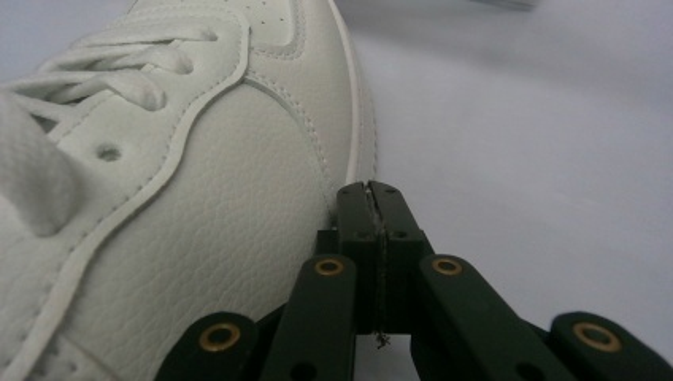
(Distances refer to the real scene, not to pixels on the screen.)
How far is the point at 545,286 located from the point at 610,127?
68mm

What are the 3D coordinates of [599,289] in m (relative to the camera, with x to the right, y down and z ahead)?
(0.087, 0.033, 0.113)

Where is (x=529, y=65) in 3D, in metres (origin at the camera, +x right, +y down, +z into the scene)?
(0.084, -0.054, 0.149)

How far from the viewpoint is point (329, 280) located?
66mm

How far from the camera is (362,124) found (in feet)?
0.452

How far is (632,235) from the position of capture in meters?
0.117

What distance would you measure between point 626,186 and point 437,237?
2.72 inches

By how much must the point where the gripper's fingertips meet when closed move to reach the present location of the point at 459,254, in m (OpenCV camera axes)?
(0.037, 0.017, 0.014)

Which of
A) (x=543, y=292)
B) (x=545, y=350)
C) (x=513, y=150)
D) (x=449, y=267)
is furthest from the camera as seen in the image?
(x=513, y=150)

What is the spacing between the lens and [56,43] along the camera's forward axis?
234mm

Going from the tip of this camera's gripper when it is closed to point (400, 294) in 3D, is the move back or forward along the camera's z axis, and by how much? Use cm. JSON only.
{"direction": "back", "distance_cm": 3.5}

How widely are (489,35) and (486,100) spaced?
0.119ft

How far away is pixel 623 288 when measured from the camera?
0.367 feet

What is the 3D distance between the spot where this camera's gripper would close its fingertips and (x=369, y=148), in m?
0.036

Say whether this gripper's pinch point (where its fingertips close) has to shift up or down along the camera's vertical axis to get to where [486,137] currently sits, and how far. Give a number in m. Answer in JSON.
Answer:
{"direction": "up", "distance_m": 0.028}

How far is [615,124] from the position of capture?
0.432 ft

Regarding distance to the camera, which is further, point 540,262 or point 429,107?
point 429,107

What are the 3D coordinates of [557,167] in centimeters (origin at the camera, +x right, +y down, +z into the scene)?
(8.4, -0.9, 13.0)

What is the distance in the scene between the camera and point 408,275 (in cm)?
7.6

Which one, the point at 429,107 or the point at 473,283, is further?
the point at 429,107

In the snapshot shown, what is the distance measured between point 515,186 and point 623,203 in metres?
0.035

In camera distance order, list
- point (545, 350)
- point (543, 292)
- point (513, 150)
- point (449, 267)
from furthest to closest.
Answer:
point (513, 150) → point (543, 292) → point (449, 267) → point (545, 350)

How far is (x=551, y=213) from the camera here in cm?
12.5

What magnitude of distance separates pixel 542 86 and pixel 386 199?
3.91 inches

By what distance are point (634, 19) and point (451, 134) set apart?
9.3 cm

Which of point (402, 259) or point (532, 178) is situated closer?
point (402, 259)

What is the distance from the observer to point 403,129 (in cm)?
15.0
